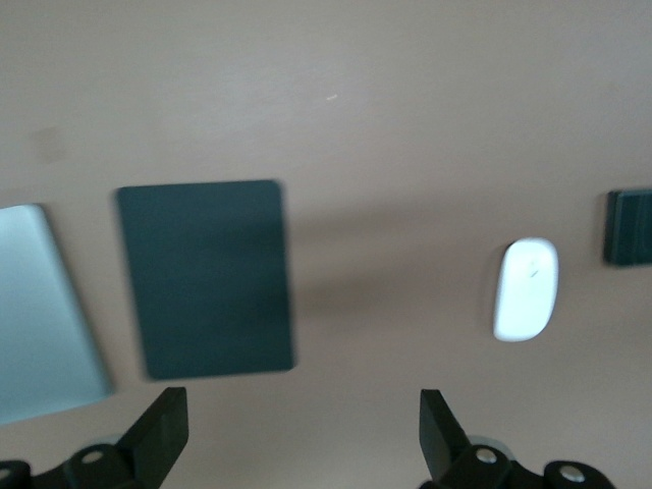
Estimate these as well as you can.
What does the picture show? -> A pale surface seen from above holds a white mouse, a dark rounded rectangle, a silvery flat object and a dark block, with black gripper fingers at the bottom edge.
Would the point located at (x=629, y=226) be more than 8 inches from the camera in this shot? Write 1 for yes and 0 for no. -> 1
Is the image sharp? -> No, it looks a little soft, with muted lighting and gentle shadows.
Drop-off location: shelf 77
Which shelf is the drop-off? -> The drop-off is shelf 77.
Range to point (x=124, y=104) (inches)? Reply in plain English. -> Point (x=124, y=104) sits 14.2 inches from the camera.
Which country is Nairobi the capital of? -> Nairobi is the capital of Kenya.
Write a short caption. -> A robot gripper hovers above a tidy, pale surface.
